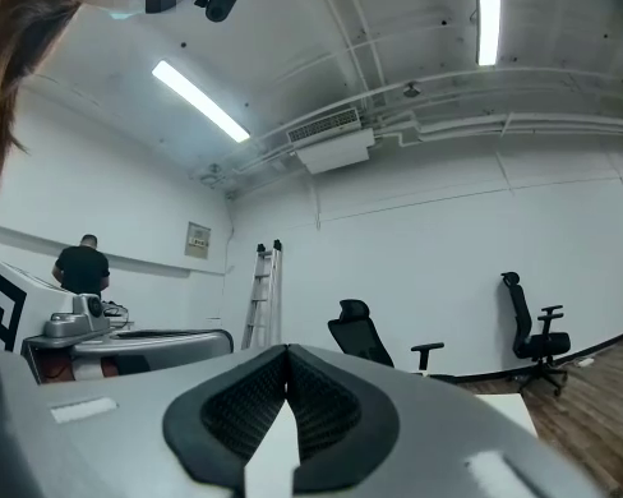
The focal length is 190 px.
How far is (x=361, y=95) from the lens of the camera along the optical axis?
1.581 m

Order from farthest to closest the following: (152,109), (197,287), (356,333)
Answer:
(197,287) → (152,109) → (356,333)

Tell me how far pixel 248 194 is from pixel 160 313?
2.453 meters

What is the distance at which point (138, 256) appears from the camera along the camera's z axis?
187.0 centimetres

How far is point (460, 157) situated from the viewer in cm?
203.2

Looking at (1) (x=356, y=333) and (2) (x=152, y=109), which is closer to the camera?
(1) (x=356, y=333)

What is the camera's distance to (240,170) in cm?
274.7

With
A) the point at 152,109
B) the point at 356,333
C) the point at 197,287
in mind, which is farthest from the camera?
the point at 197,287

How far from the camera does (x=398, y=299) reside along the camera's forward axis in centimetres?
203.0

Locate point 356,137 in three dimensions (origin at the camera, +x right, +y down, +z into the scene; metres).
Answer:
(0.532, -1.260, 2.014)

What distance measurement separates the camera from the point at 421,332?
184.1 centimetres

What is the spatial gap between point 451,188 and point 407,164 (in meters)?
0.630

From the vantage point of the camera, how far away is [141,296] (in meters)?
1.858

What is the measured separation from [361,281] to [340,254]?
429mm

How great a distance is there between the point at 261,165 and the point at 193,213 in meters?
1.302

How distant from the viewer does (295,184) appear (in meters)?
2.978

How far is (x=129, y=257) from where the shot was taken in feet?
5.796

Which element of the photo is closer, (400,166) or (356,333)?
(356,333)

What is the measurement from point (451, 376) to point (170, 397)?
1568 mm

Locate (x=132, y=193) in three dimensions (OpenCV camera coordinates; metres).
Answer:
(-2.289, -0.737, 1.836)

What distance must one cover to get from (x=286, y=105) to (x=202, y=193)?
1921 millimetres

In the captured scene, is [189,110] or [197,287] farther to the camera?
[197,287]

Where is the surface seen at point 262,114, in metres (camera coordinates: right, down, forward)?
(-0.602, -1.761, 2.169)
